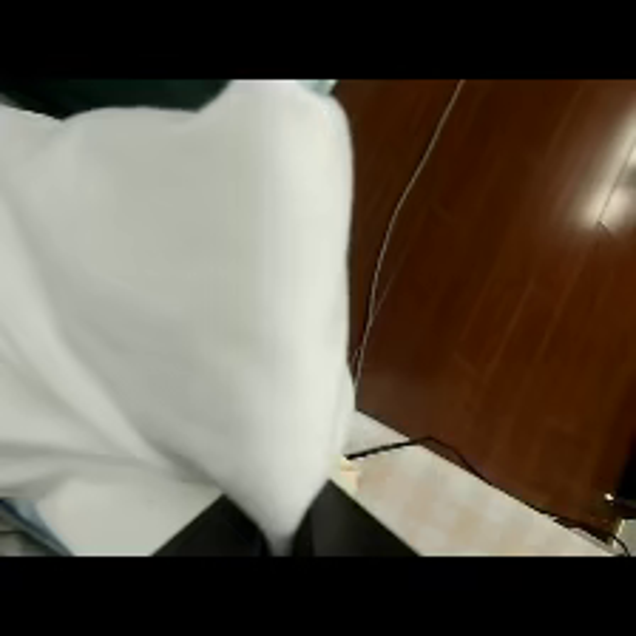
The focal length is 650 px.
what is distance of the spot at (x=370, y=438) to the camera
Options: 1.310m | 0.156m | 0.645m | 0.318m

0.645m

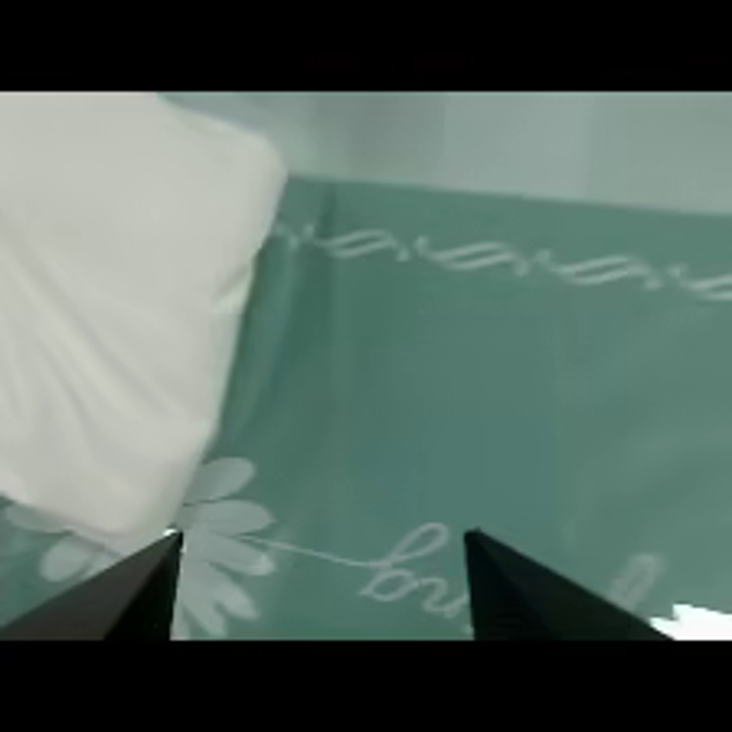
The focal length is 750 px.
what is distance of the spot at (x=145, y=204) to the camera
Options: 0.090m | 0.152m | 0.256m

0.256m

